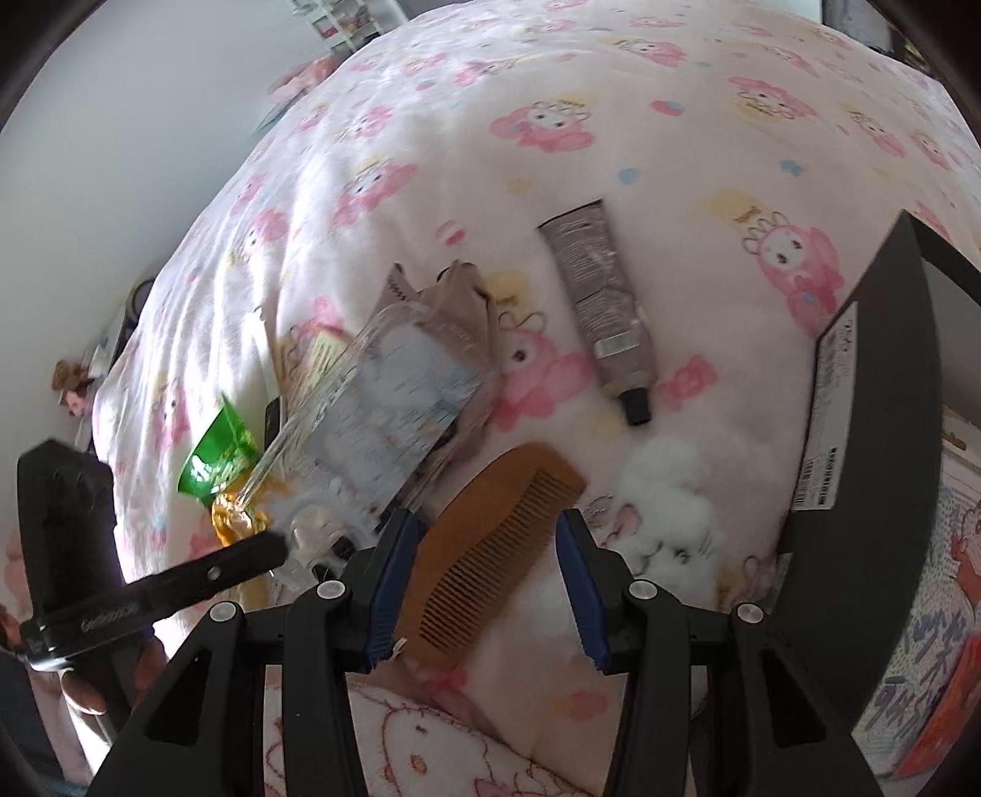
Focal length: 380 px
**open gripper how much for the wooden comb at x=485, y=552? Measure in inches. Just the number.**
1.9

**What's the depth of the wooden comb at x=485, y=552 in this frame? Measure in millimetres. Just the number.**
166

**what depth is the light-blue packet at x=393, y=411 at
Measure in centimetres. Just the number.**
16.4

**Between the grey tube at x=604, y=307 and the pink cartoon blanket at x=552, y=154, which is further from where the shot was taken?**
pink cartoon blanket

